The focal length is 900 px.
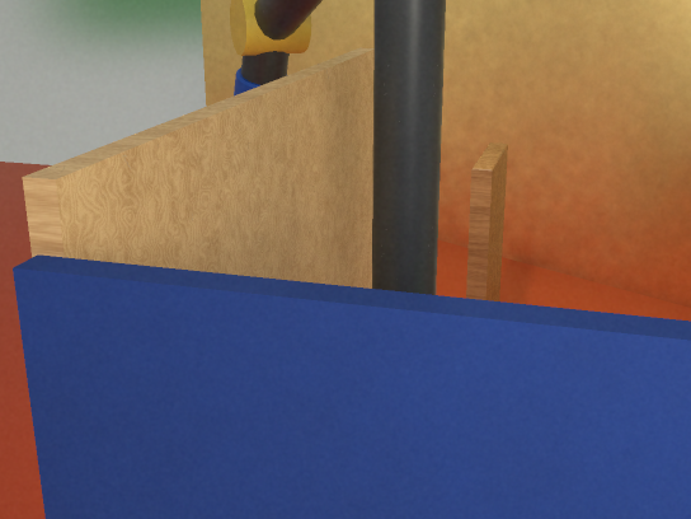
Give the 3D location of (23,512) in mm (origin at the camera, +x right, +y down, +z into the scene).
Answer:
(-878, 688, 2489)

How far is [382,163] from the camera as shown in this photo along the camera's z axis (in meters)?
0.75

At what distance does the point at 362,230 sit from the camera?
1083mm

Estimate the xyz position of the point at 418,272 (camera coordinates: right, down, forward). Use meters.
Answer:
(0.063, 0.011, 0.773)

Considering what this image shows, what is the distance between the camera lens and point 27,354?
0.44 metres

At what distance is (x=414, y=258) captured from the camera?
2.519ft

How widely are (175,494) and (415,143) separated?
0.38 m

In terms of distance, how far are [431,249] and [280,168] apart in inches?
5.92

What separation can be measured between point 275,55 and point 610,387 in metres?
0.82

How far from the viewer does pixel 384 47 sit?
71.6cm

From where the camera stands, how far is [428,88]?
28.43 inches

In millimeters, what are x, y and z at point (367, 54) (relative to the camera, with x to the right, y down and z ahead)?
(26, -235, 1034)

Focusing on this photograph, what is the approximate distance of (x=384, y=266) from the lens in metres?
0.78

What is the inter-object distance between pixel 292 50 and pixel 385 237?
1.395 feet

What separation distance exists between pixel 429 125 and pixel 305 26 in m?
0.41

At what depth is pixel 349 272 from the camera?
1.04 m

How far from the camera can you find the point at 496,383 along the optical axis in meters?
0.38
